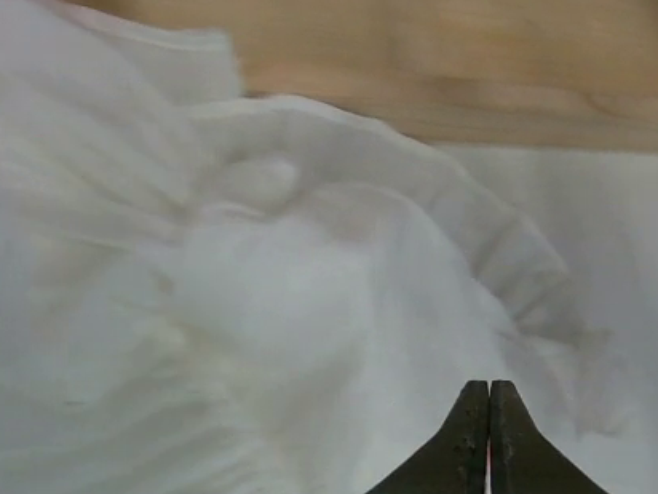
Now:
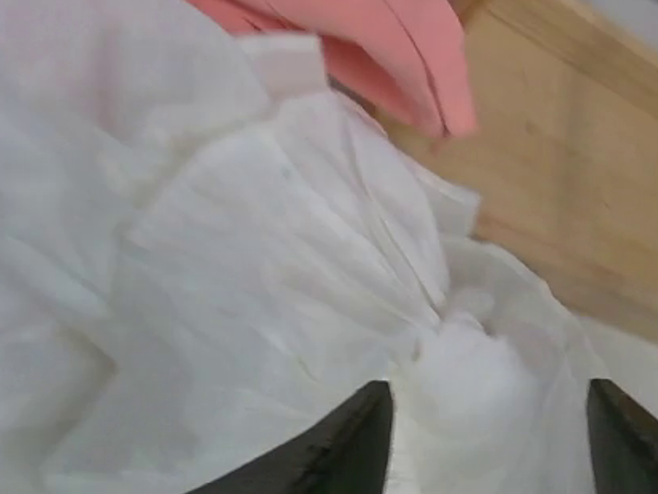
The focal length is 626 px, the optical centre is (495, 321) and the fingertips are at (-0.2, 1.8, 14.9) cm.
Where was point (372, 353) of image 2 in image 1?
[87, 307]
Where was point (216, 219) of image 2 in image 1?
out of view
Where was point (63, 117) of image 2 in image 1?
out of view
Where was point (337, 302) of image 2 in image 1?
[5, 257]
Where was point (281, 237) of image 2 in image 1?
out of view
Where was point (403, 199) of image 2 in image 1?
[85, 76]
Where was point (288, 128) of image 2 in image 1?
out of view
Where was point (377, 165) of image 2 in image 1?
[17, 36]
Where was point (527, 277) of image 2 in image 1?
[349, 122]
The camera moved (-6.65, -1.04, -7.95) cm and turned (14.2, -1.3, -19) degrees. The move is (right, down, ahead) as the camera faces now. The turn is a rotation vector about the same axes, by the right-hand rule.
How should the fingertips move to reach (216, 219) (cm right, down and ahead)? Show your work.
Match in image 1: out of view, so can't triangulate
Depth by eye ≈ 24.2 cm
Right of the camera = (x - centre x) · depth / focal length = (216 - 495) · 24.2 / 626 = -10.8 cm
Down from the camera = (y - centre y) · depth / focal length = (219 - 321) · 24.2 / 626 = -3.9 cm
Offset = (right, down, depth) - fingertips = (-10.8, -3.9, 24.2) - (-0.2, 1.8, 14.9) = (-10.6, -5.7, 9.3) cm
Between the fingers? no
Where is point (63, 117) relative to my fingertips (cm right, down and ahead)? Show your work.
Match in image 1: out of view, so can't triangulate
Depth by eye ≈ 21.5 cm
Right of the camera ≈ -15.1 cm
Down from the camera ≈ -7.1 cm
Offset = (right, down, depth) - fingertips = (-15.1, -7.1, 21.5) - (-0.2, 1.8, 14.9) = (-14.9, -8.9, 6.6) cm
Between the fingers? no
